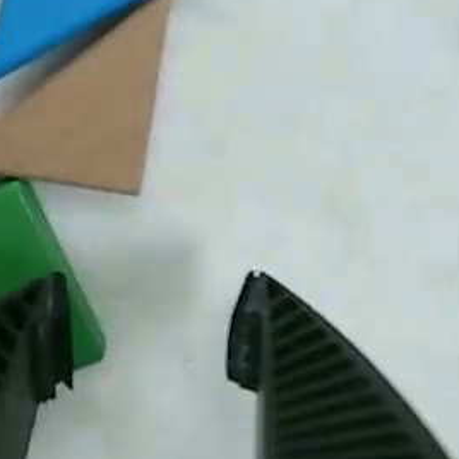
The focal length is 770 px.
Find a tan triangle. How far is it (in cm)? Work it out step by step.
Position in the image: (79, 131)
Edge pixels: (52, 76), (139, 188)
Apparent span = sqrt((139 - 52)**2 + (188 - 76)**2) = 142 px
Actual span ~ 2.3 cm
Depth = focal length * actual span / apparent span = 770 * 2.3 / 142 = 12.5 cm
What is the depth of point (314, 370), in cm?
10.2
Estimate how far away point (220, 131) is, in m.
0.13
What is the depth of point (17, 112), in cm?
12.6
